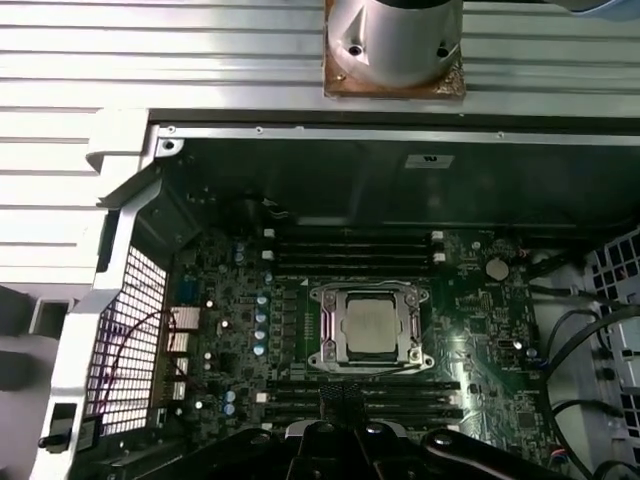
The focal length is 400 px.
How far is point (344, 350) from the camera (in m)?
0.321
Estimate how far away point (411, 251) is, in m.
0.354
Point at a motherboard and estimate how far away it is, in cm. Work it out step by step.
Pixel: (416, 317)
Endpoints: (169, 342), (538, 347)
Size in pixels = sqrt((538 - 169)**2 + (347 - 342)**2) = 369 px
Physical size ~ 29.9 cm
Depth = focal length * physical size / size in pixels = 400 * 29.9 / 369 = 32.4 cm
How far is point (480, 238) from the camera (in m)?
0.364
